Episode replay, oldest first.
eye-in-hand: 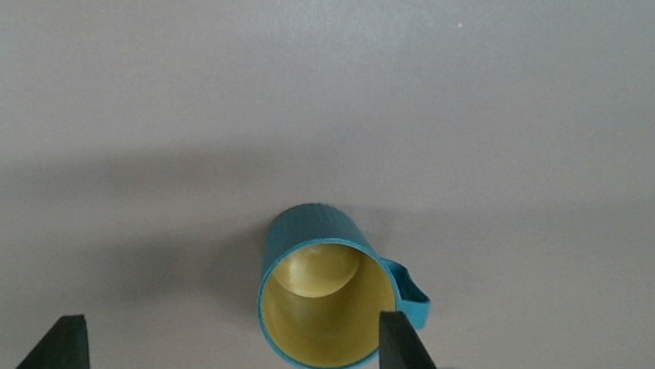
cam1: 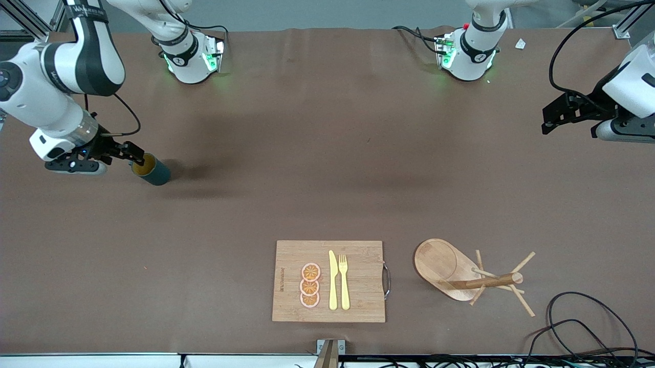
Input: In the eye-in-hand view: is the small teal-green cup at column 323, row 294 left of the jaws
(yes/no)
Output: no
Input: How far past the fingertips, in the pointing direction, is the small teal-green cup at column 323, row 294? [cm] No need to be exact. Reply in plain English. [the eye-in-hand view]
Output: Around 20 centimetres forward.
